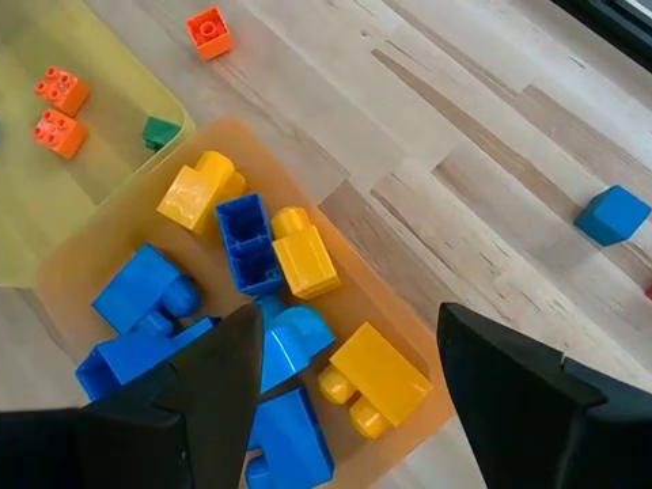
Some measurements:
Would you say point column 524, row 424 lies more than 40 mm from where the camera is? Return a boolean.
True

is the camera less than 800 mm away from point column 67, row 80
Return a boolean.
True

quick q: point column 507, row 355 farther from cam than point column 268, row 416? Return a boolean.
False

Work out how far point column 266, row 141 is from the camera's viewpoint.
Roughly 379 mm.

